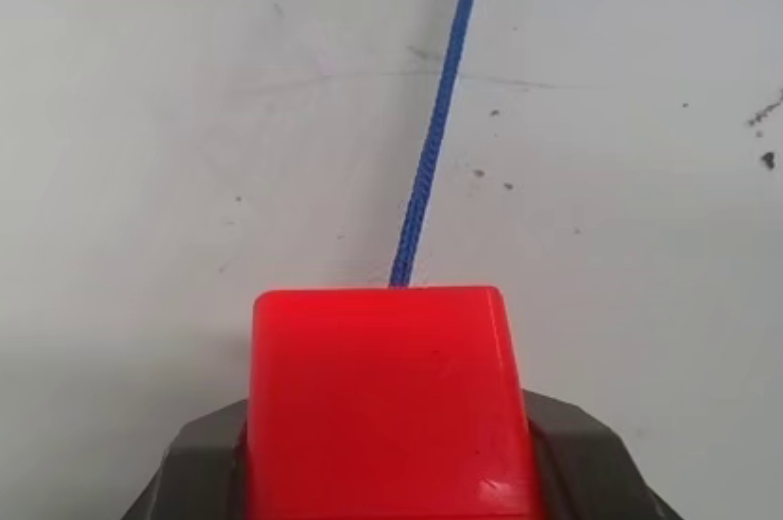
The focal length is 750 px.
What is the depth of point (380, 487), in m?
0.074
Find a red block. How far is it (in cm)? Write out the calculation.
Pixel: (389, 434)
Endpoints: (248, 451), (529, 445)
Size in the image = sqrt((529 - 248)^2 + (451 - 445)^2) = 281 px
Physical size: about 2.9 cm
Distance from the camera = focal length * physical size / size in the image = 750 * 2.9 / 281 = 7.7 cm
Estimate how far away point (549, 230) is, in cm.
11.9
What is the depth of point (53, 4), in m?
0.139
